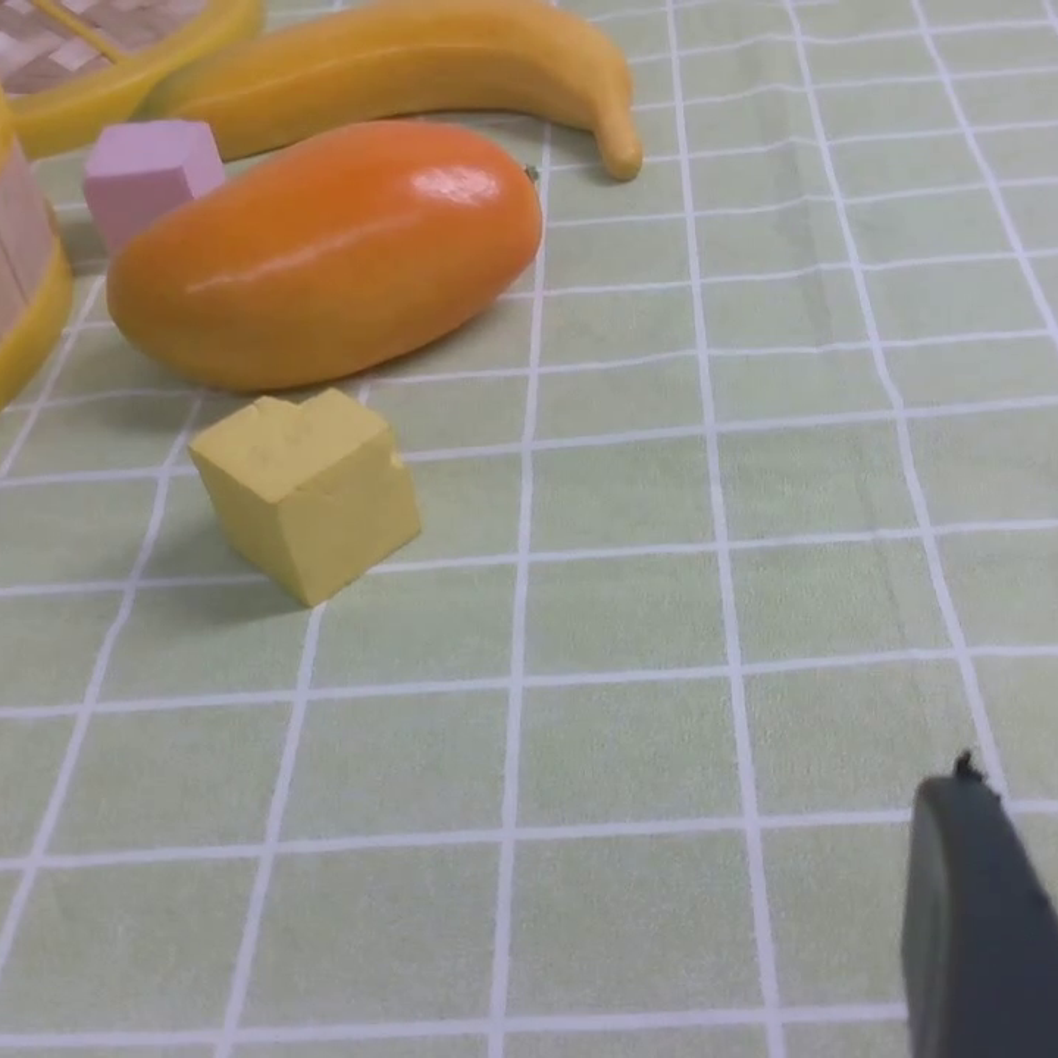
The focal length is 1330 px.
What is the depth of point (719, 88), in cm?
49.7
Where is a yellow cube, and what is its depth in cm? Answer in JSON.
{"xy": [309, 487], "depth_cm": 30.6}
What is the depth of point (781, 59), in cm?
50.8
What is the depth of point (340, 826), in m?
0.274
